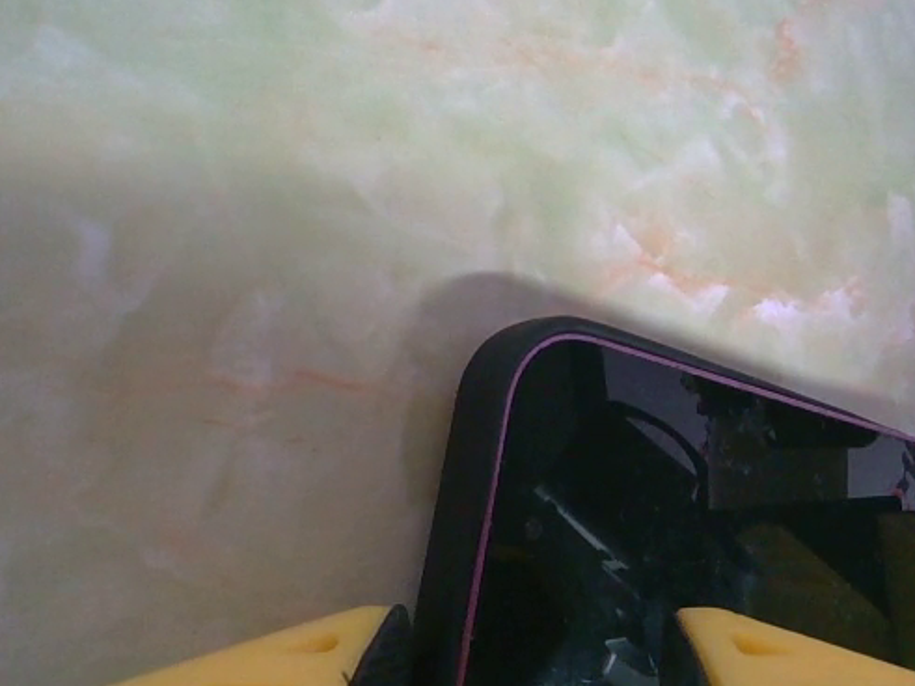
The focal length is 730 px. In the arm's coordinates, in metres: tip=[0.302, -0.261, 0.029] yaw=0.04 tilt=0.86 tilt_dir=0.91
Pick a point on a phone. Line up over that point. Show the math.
Phone: pixel (630, 481)
Going straight down, the gripper lands at: (516, 591)
Gap right in the image: about 0.020 m
Gap up in the image: about 0.014 m
Image right, in the arm's axes = (cos(yaw), sin(yaw)) = (cos(0.04), sin(0.04)) = (0.999, 0.040)
Image up, in the arm's axes = (-sin(yaw), cos(yaw)) = (-0.040, 0.999)
Move = gap right * image right + gap up * image up = 0.020 * (0.999, 0.040) + 0.014 * (-0.040, 0.999) = (0.019, 0.015) m
Goal = tip + move = (0.302, -0.261) + (0.019, 0.015) = (0.321, -0.246) m
Length of the move = sqrt(0.019^2 + 0.015^2) = 0.024 m
Lined up before moving (within 0.02 m)? 0.024 >= 0.02, so no
